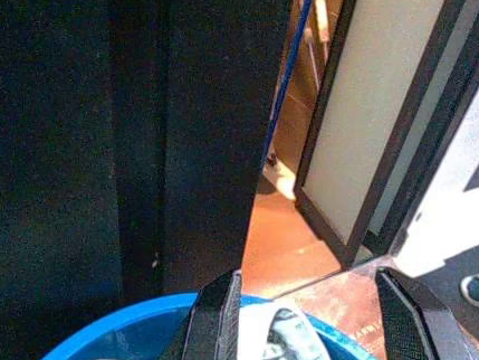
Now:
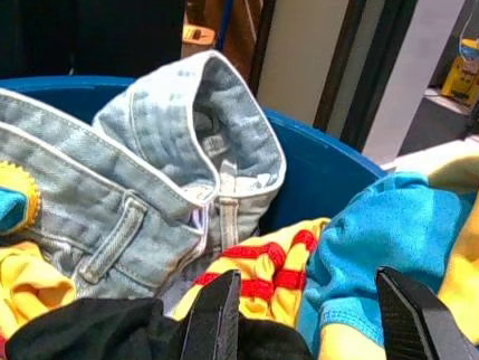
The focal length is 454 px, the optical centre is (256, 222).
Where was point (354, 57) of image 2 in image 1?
[416, 123]
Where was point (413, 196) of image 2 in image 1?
out of view
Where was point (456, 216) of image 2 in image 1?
out of view
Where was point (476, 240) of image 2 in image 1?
out of view
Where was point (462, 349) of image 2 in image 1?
on the gripper
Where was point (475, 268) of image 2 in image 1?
out of view
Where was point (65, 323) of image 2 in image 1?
out of view
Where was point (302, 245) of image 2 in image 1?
out of view
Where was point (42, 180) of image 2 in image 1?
out of view
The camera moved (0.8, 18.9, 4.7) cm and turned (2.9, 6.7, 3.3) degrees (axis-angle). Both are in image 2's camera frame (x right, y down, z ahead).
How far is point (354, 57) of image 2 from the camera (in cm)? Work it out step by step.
Same point in image 1: (416, 123)
Lens distortion: small
Corrected for the turn = (416, 123) rotated by (-2.9, -6.7, -3.3) degrees = (352, 142)
Parallax in y = 142 − 57 = 85 px
Pixels from centre = 142 − 222 = -80 px
Depth = (focal length × move down − pixels from centre × move ahead) / parallax = (454 × 18.9 − (-80) × 4.7) / 85 = (8580.6 − (-376)) / 85 = 8956.6 / 85 = 105.4 cm
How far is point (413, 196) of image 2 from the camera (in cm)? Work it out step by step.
Same point in image 1: out of view, so can't triangulate
Depth by eye ≈ 23.8 cm
